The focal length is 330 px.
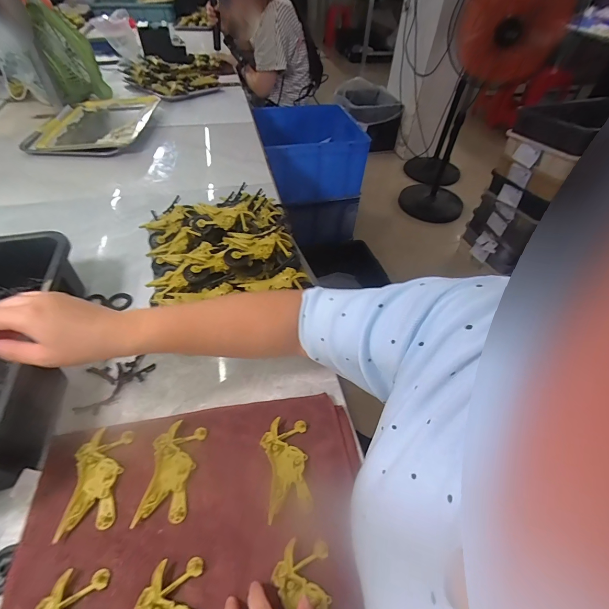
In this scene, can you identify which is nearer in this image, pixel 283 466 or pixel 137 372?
pixel 283 466

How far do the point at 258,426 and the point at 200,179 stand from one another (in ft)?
2.23

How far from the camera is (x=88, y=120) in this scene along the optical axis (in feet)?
3.65

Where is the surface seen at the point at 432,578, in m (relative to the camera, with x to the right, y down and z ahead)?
(0.087, 0.185, 0.220)

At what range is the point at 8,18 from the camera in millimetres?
950

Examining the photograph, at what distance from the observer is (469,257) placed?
6.092ft

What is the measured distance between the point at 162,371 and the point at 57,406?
127 millimetres

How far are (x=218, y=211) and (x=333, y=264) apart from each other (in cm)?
115.6

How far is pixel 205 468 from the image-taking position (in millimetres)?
375

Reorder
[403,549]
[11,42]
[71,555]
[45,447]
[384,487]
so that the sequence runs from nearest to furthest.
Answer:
[403,549] → [384,487] → [71,555] → [45,447] → [11,42]

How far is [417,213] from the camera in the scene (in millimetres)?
2259

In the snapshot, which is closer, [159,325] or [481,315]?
[481,315]

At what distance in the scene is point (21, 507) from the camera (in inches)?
13.73

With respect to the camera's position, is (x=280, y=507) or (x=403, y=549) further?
(x=280, y=507)

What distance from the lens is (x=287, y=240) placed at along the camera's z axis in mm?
552

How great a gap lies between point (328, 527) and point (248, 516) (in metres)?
0.09

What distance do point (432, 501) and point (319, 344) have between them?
0.617ft

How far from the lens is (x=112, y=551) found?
12.66 inches

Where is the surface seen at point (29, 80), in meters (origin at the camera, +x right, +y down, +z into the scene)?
(-0.925, -0.752, 1.095)

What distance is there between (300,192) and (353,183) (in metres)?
0.23

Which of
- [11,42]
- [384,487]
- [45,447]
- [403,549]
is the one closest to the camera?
[403,549]

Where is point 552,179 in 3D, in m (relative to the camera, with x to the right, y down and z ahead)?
(0.984, -0.495, 1.291)

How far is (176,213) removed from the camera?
625mm
